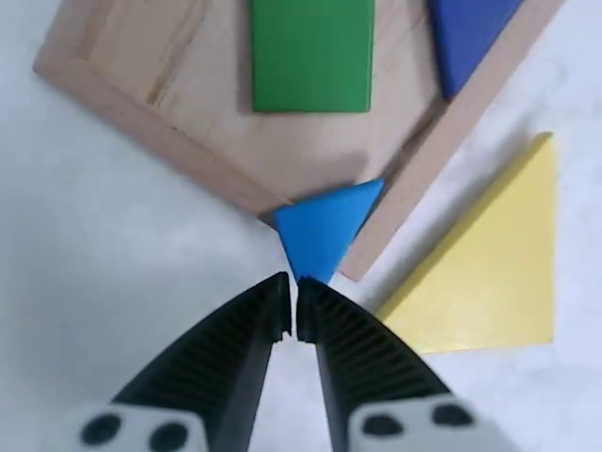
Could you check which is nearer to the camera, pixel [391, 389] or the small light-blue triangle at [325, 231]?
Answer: Pixel [391, 389].
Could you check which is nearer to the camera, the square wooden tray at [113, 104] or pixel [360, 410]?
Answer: Pixel [360, 410].
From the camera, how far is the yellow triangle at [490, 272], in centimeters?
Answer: 14 cm.
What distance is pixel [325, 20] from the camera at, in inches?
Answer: 5 in.
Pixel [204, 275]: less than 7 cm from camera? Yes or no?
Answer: No.
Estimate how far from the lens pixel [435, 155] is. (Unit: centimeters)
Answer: 13 cm.
